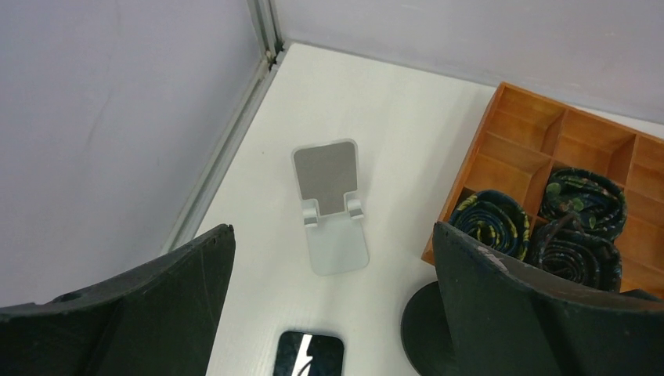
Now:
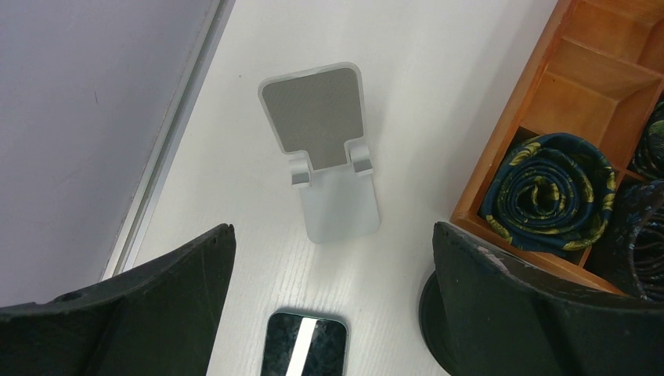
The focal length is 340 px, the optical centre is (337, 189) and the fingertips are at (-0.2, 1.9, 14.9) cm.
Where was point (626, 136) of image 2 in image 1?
[536, 195]
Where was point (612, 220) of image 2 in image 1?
[530, 247]
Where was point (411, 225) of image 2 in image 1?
[391, 263]
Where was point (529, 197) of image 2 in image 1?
[475, 235]
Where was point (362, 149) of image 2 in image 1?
[356, 201]
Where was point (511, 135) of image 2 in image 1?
[458, 192]
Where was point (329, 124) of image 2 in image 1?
[334, 180]
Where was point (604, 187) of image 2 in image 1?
[522, 226]
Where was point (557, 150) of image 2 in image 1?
[490, 202]
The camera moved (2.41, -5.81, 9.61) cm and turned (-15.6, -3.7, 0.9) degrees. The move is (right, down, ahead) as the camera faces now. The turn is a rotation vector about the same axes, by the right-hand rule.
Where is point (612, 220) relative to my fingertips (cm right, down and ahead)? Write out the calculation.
In image 1: (530, 247)
Lens distortion: small
Corrected for the turn = (530, 247) rotated by (15.6, 3.7, -0.9) degrees = (559, 151)
Shift in y = 151 − 220 = -69 px
Pixels from centre = 151 − 189 = -38 px
Depth = (focal length × move down − pixels from centre × move ahead) / shift = (340 × (-5.81) − (-38) × 9.61) / (-69) = (-1975.4 − (-365.18)) / (-69) = -1610.22 / (-69) = 23.3 cm
Right of the camera ≈ 19.1 cm
Down from the camera ≈ 2.2 cm
Offset = (right, down, depth) − fingertips = (19.1, 2.2, 23.3) − (-0.2, 1.9, 14.9) = (19.3, 0.3, 8.4) cm
Is that point where the fingertips would close? no
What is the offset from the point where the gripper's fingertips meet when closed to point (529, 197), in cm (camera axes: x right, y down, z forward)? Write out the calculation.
In image 1: (475, 235)
Lens distortion: small
Corrected for the turn = (475, 235) rotated by (15.6, 3.7, -0.9) degrees = (502, 139)
Shift in y = 139 − 197 = -58 px
Pixels from centre = 139 − 189 = -50 px
Depth = (focal length × move down − pixels from centre × move ahead) / shift = (340 × (-5.81) − (-50) × 9.61) / (-58) = (-1975.4 − (-480.5)) / (-58) = -1494.9 / (-58) = 25.8 cm
Right of the camera ≈ 14.7 cm
Down from the camera ≈ 0.6 cm
Offset = (right, down, depth) − fingertips = (14.7, 0.6, 25.8) − (-0.2, 1.9, 14.9) = (14.9, -1.3, 10.9) cm
Is that point where the fingertips would close? no
